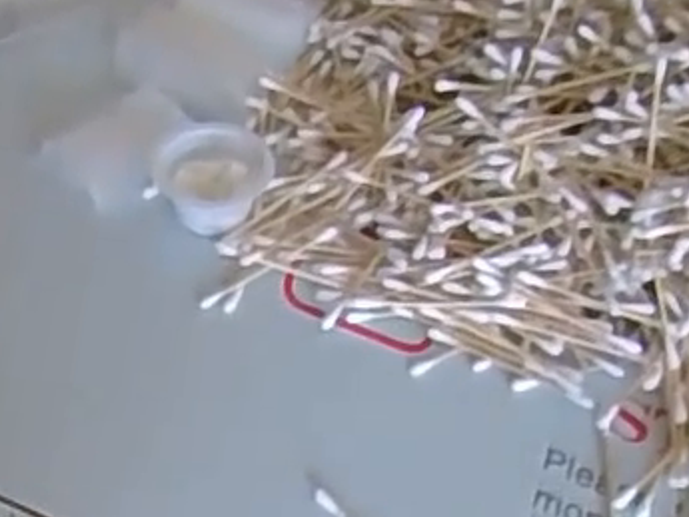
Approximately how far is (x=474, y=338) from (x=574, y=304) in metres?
0.04

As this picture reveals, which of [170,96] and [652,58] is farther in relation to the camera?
[170,96]

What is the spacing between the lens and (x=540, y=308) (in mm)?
539

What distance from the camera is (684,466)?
20.09 inches

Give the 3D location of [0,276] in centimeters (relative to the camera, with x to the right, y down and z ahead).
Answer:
(-15.1, 0.8, 53.5)

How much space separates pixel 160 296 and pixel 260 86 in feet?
0.41

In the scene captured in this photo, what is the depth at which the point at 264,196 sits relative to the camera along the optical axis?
1.854ft

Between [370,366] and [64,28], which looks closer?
[370,366]

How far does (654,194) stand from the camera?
52.4 cm

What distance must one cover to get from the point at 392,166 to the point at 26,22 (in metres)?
0.21

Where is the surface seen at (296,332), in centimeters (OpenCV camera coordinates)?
(-2.1, 3.1, 53.0)

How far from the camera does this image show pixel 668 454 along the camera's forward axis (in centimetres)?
51.7

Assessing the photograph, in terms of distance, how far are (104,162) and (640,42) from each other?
0.798ft

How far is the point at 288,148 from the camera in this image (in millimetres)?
592

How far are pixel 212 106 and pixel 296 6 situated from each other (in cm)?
9.2

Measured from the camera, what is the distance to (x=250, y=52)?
1.997ft

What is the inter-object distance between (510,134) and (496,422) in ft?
0.42

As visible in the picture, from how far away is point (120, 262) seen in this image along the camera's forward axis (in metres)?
0.54

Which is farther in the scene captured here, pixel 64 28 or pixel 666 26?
pixel 64 28

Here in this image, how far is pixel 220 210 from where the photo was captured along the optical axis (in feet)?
1.80

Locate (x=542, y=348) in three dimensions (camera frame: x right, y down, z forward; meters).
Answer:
(0.082, 0.037, 0.537)
